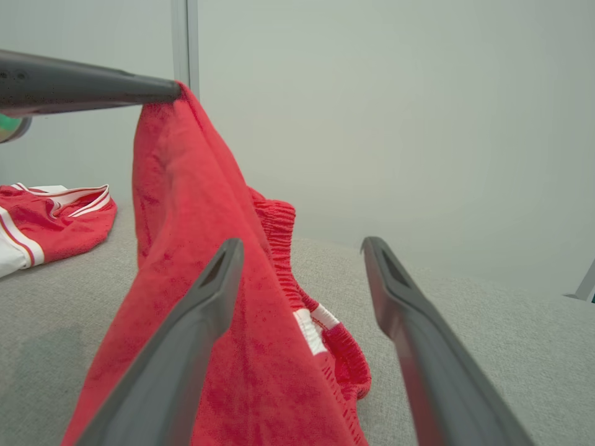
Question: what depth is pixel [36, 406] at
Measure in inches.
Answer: ~7.7 inches

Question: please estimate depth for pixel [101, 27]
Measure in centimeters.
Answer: ~71.4 centimeters

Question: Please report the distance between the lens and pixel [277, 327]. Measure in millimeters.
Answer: ~122 millimeters

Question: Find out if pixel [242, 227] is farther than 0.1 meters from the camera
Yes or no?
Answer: Yes

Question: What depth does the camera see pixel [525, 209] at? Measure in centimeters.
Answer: ~59.7 centimeters

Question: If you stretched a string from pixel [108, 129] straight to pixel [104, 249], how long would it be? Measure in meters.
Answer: ~0.632 meters

